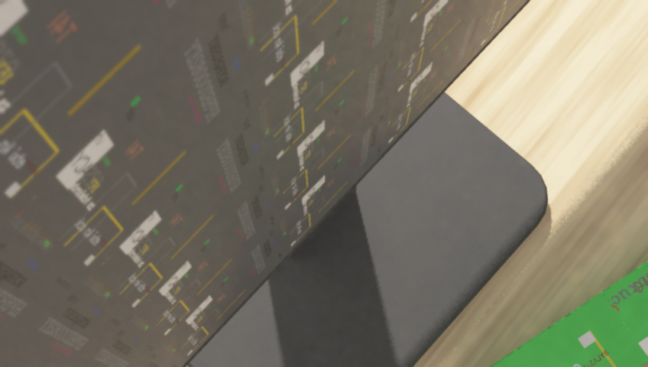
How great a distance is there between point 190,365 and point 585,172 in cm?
25.6

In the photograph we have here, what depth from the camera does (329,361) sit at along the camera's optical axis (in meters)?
0.576

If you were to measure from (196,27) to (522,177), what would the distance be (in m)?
0.403

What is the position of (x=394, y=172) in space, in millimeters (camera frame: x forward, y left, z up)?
(606, -41, 6)

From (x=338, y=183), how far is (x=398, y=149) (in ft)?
0.434

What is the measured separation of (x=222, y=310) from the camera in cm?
47.8

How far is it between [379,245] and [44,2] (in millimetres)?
433

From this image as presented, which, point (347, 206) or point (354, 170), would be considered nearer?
point (354, 170)

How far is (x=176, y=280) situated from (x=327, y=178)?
10.8 centimetres

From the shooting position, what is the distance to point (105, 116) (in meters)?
0.224

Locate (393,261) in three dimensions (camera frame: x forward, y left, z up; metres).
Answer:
(0.591, -0.039, -0.045)

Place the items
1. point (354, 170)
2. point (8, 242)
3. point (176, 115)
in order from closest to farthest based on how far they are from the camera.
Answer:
point (8, 242) < point (176, 115) < point (354, 170)

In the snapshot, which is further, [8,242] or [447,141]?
[447,141]

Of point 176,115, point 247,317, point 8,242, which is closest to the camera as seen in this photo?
point 8,242

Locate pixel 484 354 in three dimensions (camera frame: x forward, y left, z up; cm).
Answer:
(58.6, -9.1, -9.7)

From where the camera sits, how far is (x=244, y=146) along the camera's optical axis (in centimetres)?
32.2

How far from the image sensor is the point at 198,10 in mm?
223

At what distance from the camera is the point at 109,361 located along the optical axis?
37.6 centimetres

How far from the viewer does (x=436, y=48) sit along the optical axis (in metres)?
0.449

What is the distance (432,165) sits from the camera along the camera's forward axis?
607mm

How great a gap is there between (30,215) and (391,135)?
297 mm

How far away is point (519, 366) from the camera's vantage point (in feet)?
1.795
